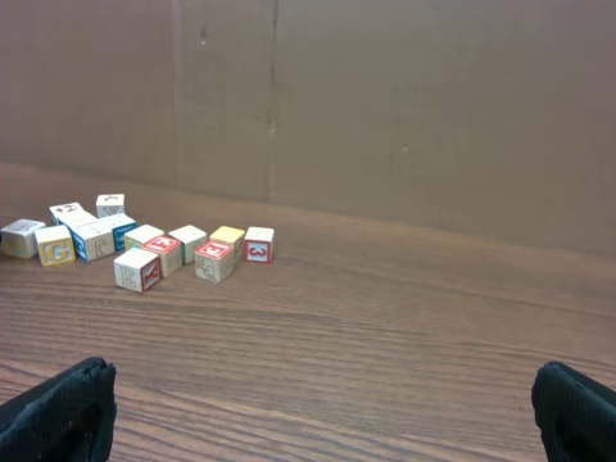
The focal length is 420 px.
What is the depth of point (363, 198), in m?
0.621
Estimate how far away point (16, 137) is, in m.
0.671
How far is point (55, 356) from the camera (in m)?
0.325
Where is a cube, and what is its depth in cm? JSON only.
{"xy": [137, 265], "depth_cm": 39.8}
